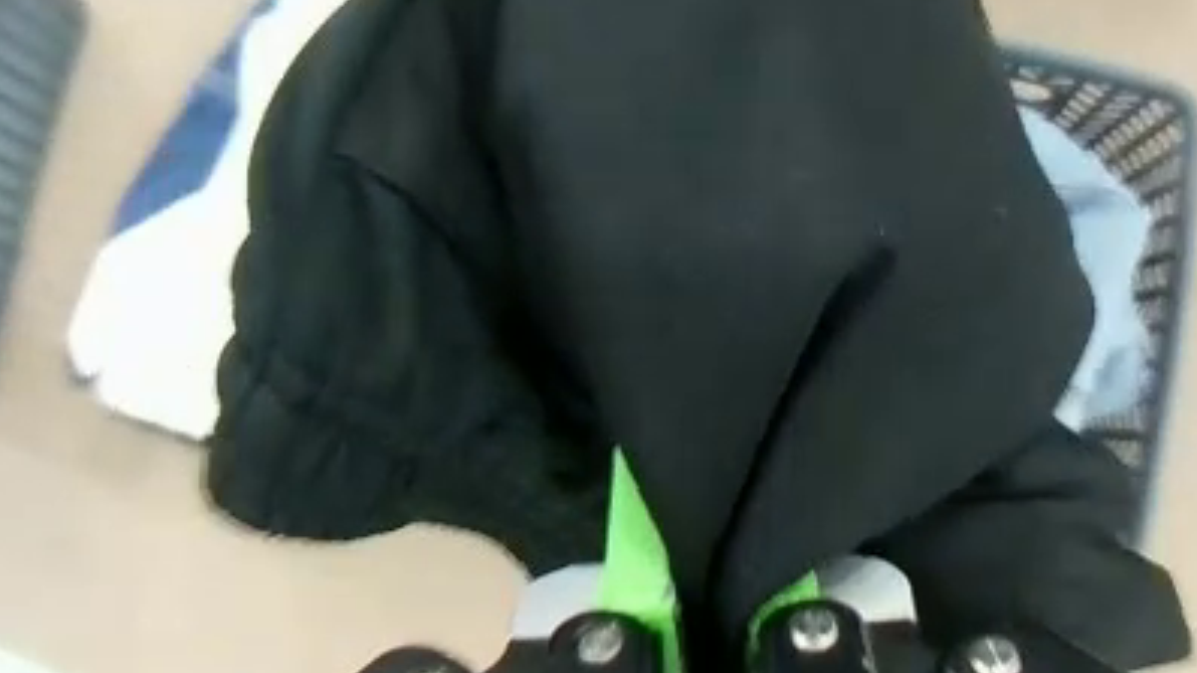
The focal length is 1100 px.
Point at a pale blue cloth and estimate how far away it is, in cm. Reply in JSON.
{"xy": [1105, 212], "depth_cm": 46.4}
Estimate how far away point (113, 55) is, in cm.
62.1
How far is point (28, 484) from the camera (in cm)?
57.2
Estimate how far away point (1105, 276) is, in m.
0.446
